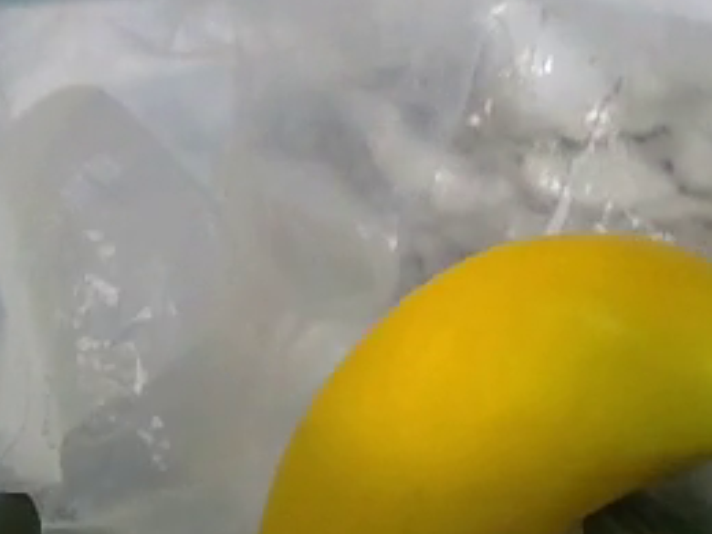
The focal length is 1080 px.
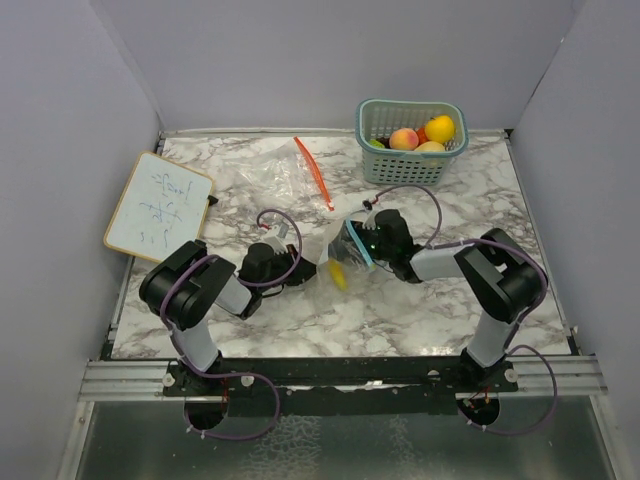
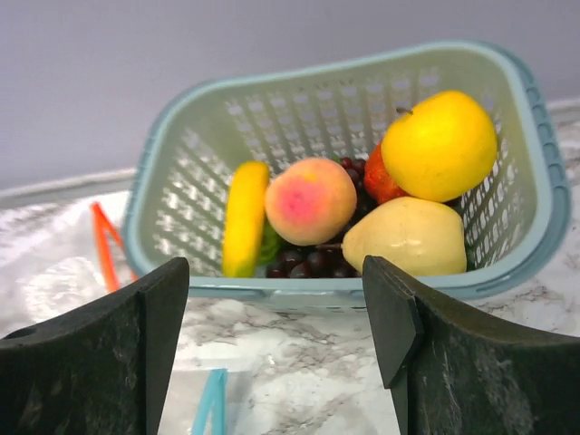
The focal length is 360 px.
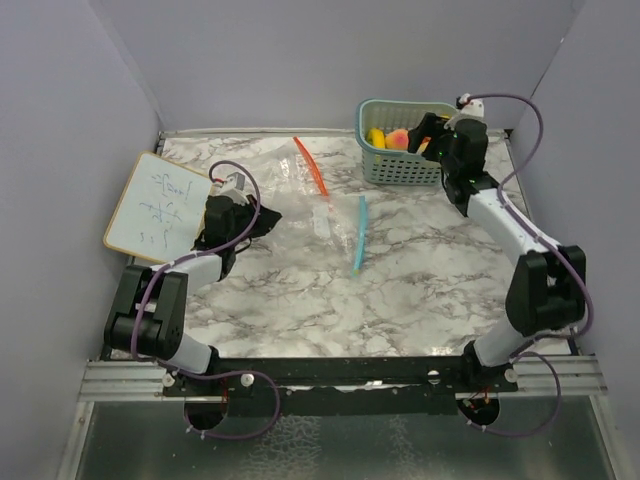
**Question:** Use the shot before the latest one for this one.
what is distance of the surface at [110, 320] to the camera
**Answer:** about 8.3 cm

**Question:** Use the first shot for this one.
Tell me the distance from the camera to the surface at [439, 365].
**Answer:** about 13.1 cm

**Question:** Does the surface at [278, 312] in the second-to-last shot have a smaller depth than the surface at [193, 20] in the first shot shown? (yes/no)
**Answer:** no

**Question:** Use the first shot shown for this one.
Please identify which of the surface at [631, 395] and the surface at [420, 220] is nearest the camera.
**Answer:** the surface at [631, 395]

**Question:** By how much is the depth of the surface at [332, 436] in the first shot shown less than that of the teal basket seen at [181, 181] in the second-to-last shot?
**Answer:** 18.9 cm

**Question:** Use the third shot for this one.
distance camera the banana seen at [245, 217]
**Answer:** about 32.4 cm

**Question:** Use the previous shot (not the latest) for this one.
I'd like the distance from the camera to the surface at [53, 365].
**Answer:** about 6.2 cm

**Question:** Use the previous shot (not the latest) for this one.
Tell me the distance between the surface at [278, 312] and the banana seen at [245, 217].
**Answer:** about 12.5 cm

